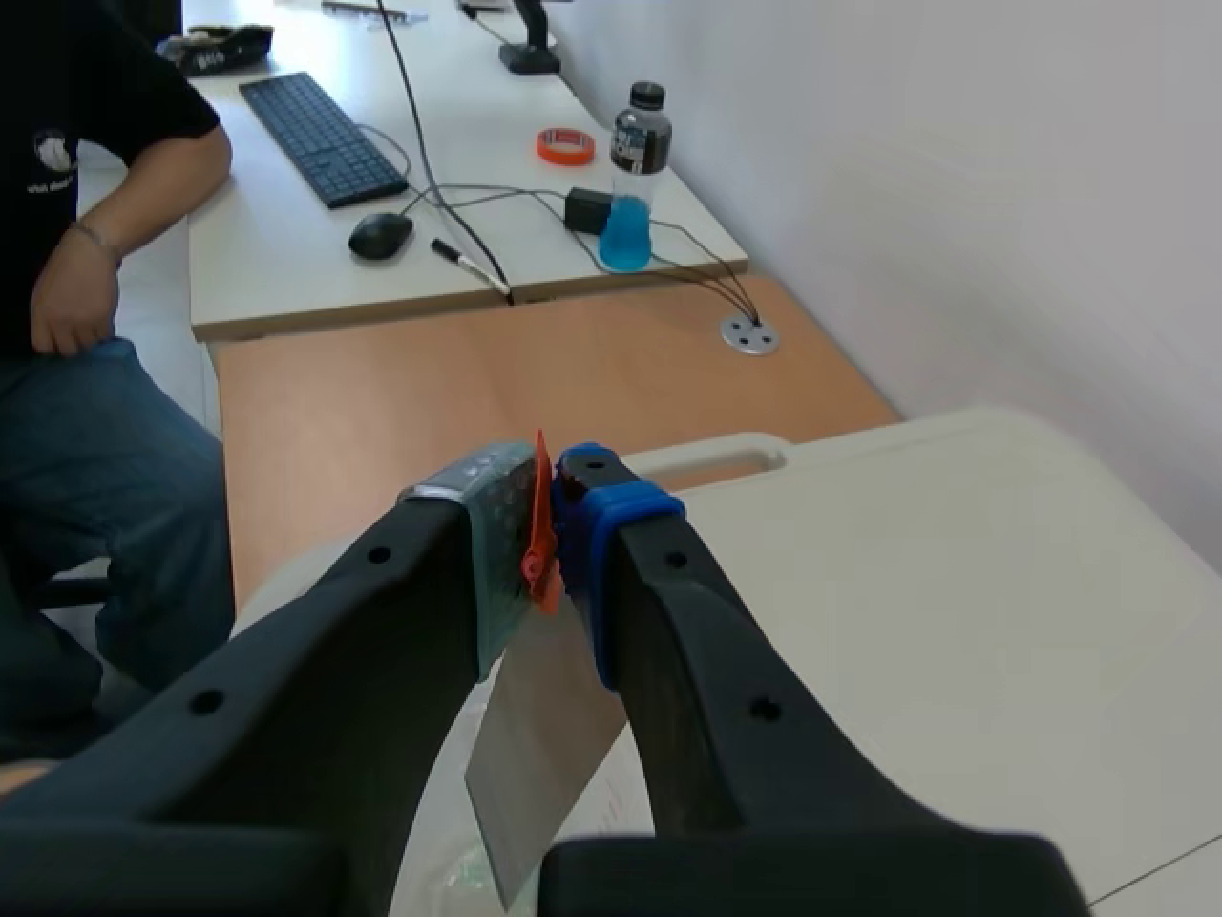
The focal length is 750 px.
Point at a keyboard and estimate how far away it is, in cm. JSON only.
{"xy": [346, 170], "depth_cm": 101.3}
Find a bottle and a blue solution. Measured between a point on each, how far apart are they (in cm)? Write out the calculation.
Bottle: pixel (642, 134), depth: about 83.1 cm
Blue solution: pixel (625, 247), depth: about 94.8 cm
Offset in the image plane: about 9.6 cm
Depth offset = 94.8 - 83.1 = 11.7 cm
Straight-line distance = sqrt(offset in the image plane^2 + depth offset^2) = sqrt(9.6^2 + 11.7^2) = 15.1 cm
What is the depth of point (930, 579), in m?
0.417
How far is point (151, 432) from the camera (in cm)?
90.8
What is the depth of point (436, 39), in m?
1.410
